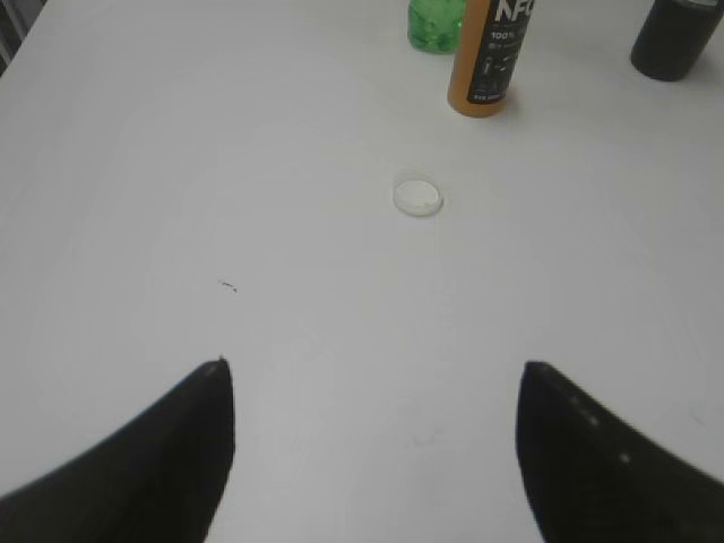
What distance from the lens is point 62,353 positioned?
33.9 centimetres

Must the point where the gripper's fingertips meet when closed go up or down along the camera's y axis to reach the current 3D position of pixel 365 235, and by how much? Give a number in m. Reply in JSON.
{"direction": "up", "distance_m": 0.047}

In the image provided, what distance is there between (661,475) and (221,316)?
12.54 inches

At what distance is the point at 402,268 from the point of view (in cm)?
39.8

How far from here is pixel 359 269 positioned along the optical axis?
395 mm

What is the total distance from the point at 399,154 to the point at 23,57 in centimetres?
34.6

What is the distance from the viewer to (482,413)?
1.108 feet

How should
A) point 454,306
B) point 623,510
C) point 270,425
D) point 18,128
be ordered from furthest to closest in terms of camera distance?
point 18,128, point 454,306, point 270,425, point 623,510

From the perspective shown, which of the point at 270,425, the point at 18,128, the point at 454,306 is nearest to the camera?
the point at 270,425

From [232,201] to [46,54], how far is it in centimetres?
24.4

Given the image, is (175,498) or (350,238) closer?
(175,498)

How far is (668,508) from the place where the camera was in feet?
0.22

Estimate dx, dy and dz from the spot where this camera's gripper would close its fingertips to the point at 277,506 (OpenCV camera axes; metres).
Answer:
(-0.049, 0.102, 0.180)

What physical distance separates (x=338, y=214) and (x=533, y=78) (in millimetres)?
259

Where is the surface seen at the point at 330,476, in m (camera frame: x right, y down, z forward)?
(-0.020, 0.123, 0.310)

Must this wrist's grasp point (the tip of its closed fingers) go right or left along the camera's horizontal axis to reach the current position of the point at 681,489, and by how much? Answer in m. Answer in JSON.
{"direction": "right", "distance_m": 0.039}

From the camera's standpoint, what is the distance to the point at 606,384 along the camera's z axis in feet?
1.16

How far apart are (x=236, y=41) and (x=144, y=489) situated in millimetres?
530

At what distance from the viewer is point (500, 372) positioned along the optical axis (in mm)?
354

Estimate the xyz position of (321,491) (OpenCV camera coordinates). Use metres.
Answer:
(-0.024, 0.129, 0.306)

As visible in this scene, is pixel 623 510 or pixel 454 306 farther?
pixel 454 306

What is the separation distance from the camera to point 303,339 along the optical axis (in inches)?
14.14

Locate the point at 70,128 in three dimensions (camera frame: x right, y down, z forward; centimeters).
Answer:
(-23.8, -10.2, 45.1)

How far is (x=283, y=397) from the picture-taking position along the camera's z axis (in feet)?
1.10

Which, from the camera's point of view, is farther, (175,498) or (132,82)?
(132,82)

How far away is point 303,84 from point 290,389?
296mm

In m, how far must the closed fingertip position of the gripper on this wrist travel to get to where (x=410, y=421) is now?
0.22
